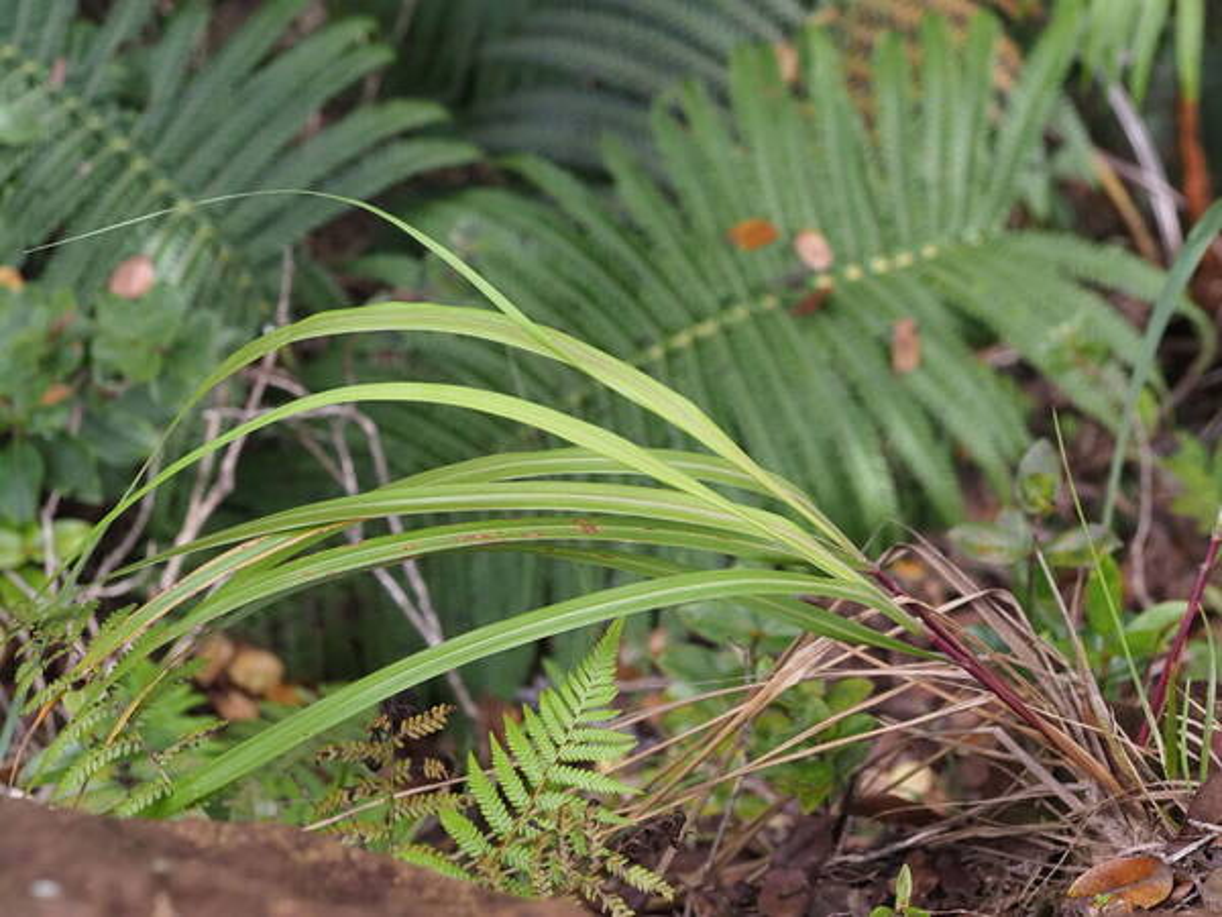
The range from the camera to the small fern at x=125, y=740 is seven hundred ninety-nine millimetres.
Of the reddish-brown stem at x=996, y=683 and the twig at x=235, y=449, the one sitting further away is the twig.
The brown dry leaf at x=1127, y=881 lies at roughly seven hundred ninety-two millimetres from the camera.
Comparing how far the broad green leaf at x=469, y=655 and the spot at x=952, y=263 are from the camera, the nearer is the broad green leaf at x=469, y=655.
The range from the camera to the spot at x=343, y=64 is one thousand four hundred twenty-eight millimetres.
